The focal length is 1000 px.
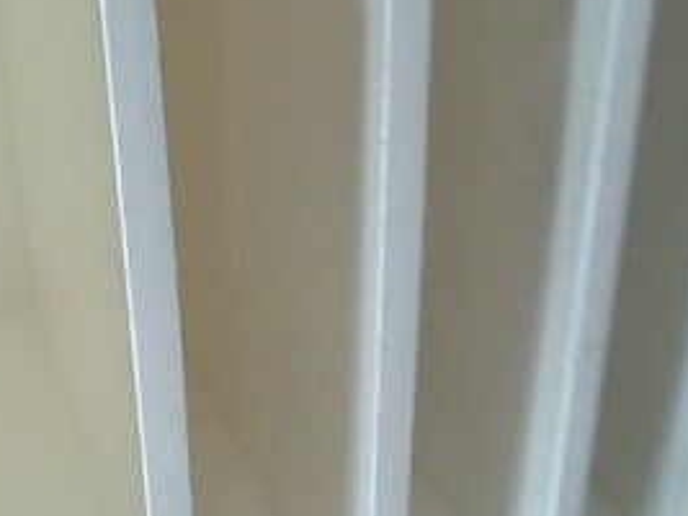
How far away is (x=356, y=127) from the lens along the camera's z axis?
26.0 centimetres

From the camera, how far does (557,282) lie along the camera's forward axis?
30.8cm

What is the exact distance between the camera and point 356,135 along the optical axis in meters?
0.261

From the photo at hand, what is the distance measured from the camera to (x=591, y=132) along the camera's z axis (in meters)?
0.285

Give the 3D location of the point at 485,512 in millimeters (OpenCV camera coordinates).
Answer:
(51, 92, 363)

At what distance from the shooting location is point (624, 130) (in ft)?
0.923

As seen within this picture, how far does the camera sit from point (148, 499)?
260 millimetres

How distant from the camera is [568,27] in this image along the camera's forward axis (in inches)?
11.23

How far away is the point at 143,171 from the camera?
21.9 centimetres

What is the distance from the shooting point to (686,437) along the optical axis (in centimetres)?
36.5
